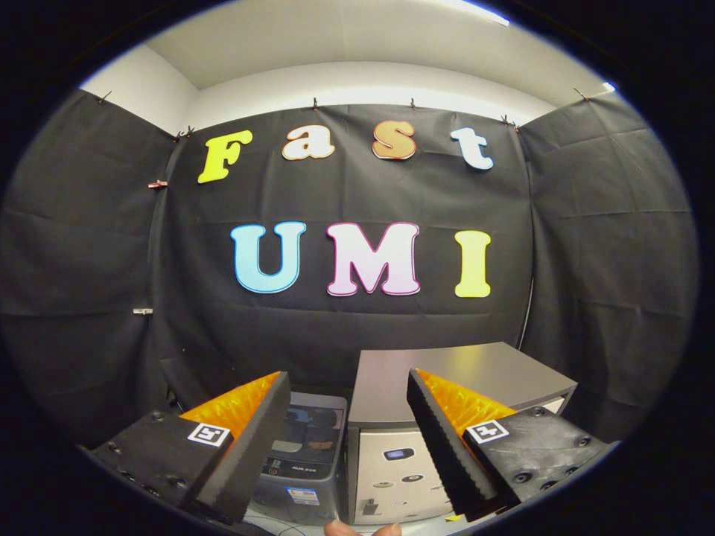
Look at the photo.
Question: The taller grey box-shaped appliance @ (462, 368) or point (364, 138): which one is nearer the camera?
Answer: Looking at the taller grey box-shaped appliance @ (462, 368) and point (364, 138), what sits nearer the lens is the taller grey box-shaped appliance @ (462, 368).

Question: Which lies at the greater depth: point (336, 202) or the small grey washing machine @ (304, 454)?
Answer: Given point (336, 202) and the small grey washing machine @ (304, 454), the farther one from the lens is point (336, 202).

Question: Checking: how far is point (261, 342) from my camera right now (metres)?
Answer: The camera sees point (261, 342) at a depth of 0.915 m.

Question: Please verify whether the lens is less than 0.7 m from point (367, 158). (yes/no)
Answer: no

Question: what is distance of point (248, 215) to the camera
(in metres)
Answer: Point (248, 215) sits 0.949 m from the camera.

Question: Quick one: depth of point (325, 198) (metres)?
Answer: In this image, the depth of point (325, 198) is roughly 0.947 m.

